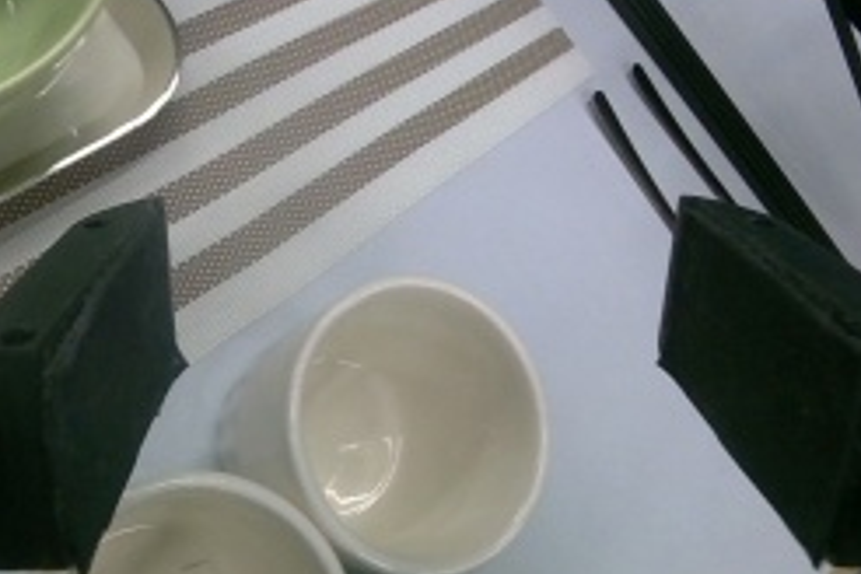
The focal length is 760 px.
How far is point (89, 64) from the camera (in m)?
0.229
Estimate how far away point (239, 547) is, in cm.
16.8
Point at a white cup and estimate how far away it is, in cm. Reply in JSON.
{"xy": [386, 421], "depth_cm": 22.2}
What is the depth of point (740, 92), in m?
0.361
